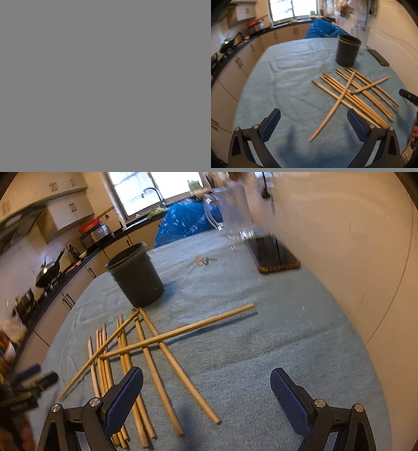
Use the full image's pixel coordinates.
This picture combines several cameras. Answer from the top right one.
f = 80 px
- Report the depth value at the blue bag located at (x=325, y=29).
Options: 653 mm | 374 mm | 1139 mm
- 653 mm
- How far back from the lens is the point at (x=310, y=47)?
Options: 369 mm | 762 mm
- 369 mm
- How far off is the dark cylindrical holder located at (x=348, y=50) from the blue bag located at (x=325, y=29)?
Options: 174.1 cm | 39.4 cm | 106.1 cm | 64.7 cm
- 64.7 cm
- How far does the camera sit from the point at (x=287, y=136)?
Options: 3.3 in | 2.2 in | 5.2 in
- 5.2 in
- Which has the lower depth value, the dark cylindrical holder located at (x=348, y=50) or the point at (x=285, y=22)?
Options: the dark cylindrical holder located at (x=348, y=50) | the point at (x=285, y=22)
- the dark cylindrical holder located at (x=348, y=50)
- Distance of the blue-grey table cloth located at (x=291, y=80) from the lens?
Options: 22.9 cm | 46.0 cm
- 22.9 cm
